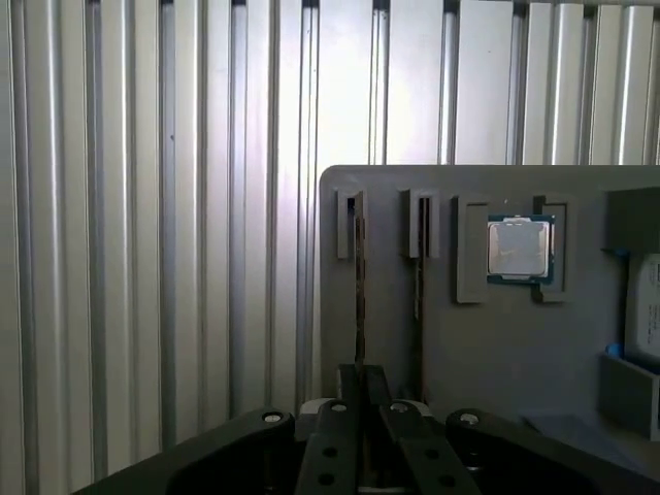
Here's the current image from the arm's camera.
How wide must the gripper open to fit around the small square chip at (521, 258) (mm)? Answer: Around 34 millimetres, I'd say.
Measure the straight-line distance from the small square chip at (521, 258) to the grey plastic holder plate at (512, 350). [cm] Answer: It's about 5.4 centimetres.
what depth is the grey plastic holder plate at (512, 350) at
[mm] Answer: The depth is 231 millimetres.
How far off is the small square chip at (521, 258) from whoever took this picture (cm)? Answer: 21.9 centimetres.
